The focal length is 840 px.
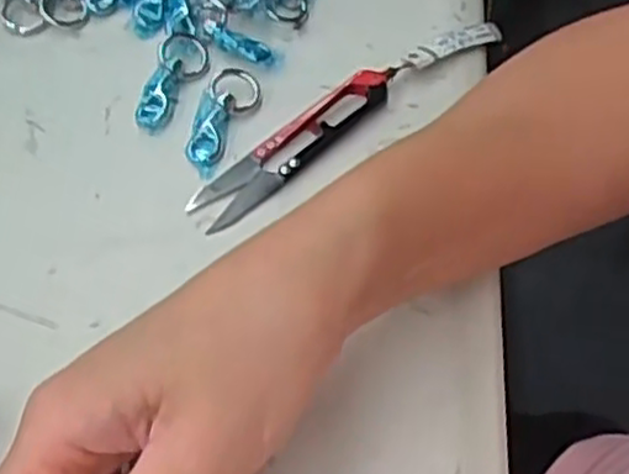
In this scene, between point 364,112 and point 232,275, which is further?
point 364,112

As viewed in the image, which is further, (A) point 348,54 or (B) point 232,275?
(A) point 348,54

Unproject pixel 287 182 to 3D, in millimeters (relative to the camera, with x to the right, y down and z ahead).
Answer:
(-11, -23, 347)

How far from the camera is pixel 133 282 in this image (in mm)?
325

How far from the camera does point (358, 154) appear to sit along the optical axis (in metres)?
0.362

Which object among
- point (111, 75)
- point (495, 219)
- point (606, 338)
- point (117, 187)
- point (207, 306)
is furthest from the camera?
point (606, 338)

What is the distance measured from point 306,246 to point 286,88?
0.159m

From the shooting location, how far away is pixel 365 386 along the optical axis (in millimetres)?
299

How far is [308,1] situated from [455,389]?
21.1 cm

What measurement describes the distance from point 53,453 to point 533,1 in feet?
4.759

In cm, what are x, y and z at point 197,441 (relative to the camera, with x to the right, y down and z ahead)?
(-3.0, 5.3, 21.6)

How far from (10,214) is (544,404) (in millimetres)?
311

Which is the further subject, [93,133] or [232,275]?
[93,133]

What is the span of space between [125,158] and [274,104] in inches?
2.78

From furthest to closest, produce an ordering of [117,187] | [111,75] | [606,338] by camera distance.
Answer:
[606,338], [111,75], [117,187]

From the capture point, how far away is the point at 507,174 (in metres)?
0.291

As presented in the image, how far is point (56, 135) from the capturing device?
36.7 cm

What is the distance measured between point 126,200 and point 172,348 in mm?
141

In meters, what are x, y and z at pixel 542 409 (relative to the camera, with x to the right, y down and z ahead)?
(0.132, 0.100, 0.483)

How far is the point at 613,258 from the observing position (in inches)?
16.81

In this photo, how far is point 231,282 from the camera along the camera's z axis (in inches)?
9.25

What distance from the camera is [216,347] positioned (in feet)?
0.716

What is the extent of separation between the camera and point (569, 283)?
0.443 m
